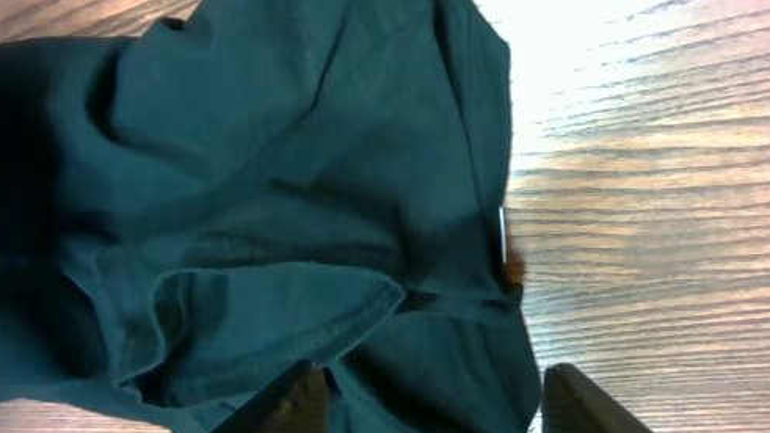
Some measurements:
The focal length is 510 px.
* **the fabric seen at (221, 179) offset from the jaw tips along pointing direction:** 15.7 centimetres
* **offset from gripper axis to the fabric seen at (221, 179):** left 10.3 centimetres; down 2.1 centimetres
